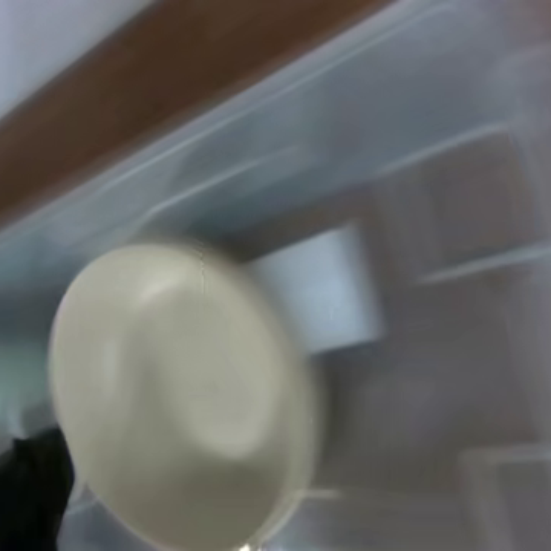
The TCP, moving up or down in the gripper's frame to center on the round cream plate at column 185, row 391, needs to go 6.5 in down.
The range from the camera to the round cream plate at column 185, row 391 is 14.8 in.
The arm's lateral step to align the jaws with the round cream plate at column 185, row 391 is 3.6 in left.
